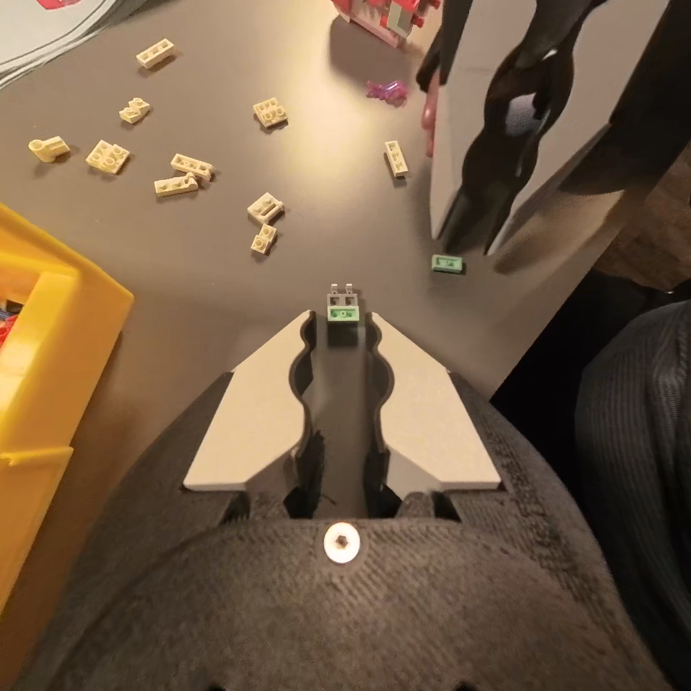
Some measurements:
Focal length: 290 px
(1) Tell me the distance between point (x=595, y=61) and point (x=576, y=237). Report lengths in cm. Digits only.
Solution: 9.1
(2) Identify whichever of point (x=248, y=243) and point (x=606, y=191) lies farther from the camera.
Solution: point (x=606, y=191)
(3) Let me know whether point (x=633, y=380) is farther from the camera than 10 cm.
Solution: yep
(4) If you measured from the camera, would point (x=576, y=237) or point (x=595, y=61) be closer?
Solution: point (x=595, y=61)
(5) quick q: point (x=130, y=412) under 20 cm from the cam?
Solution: yep
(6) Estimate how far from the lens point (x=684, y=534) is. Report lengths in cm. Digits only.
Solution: 15.6
